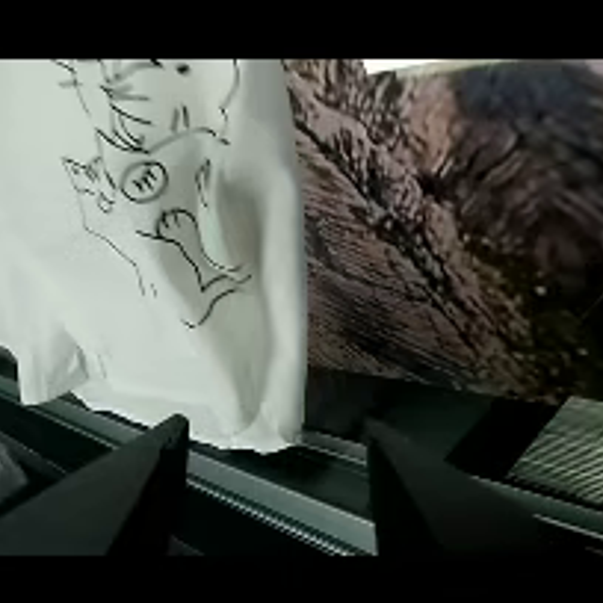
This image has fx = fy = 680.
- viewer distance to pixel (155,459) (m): 0.166
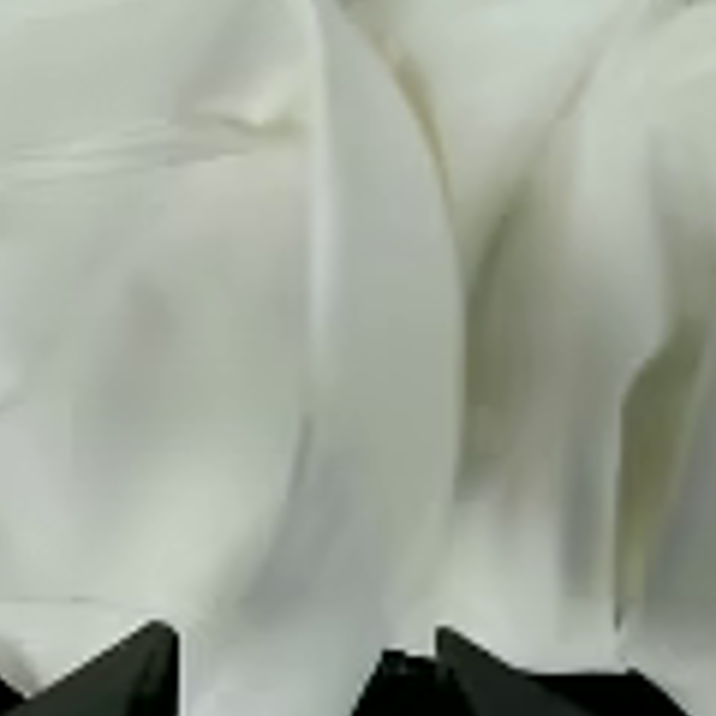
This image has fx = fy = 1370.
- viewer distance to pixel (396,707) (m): 0.280
